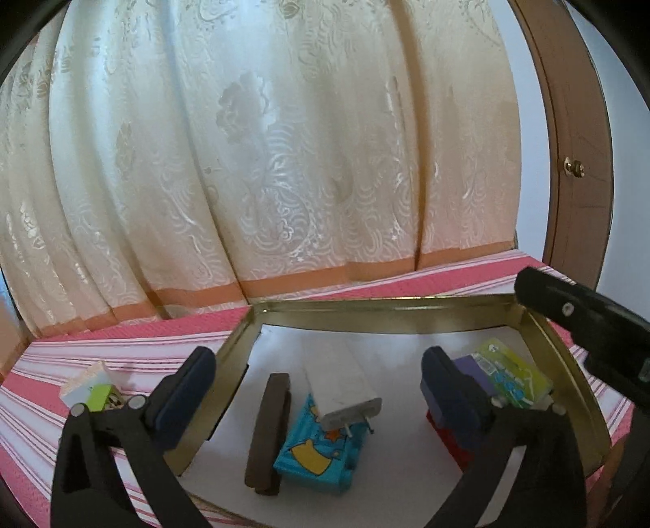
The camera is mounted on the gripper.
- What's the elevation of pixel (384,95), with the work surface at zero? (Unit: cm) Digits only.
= 26.6
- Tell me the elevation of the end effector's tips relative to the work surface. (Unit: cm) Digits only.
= 8.6
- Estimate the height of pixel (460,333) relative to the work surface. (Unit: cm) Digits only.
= 0.0
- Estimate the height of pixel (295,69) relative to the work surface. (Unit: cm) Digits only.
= 30.6
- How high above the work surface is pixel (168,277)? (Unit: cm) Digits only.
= 6.4
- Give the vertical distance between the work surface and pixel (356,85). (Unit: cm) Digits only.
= 28.4
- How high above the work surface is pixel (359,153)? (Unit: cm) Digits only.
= 18.8
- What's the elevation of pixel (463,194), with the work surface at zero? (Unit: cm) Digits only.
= 12.4
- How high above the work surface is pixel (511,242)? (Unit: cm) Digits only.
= 1.9
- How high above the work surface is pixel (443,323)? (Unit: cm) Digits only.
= 1.7
